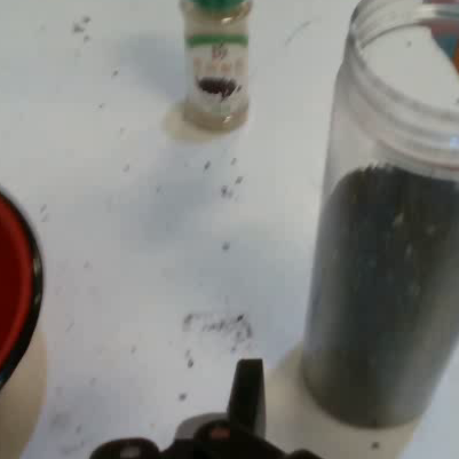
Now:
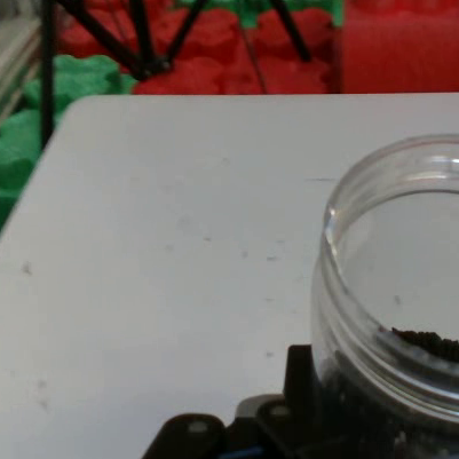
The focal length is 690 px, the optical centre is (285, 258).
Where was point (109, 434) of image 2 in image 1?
out of view
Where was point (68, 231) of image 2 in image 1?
out of view
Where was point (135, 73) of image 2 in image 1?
out of view
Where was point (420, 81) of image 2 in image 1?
out of view
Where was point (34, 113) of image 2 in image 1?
out of view
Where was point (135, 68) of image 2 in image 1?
out of view
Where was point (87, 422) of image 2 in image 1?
out of view
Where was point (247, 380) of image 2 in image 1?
out of view
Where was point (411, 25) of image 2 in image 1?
out of view
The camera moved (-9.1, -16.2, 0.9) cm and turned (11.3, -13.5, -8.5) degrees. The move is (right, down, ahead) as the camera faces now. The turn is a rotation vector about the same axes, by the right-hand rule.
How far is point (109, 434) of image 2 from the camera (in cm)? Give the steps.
Same point in image 1: out of view, so can't triangulate
Depth by eye ≈ 47.9 cm
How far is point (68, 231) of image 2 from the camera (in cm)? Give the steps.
Same point in image 1: out of view, so can't triangulate
Depth by eye ≈ 63.9 cm
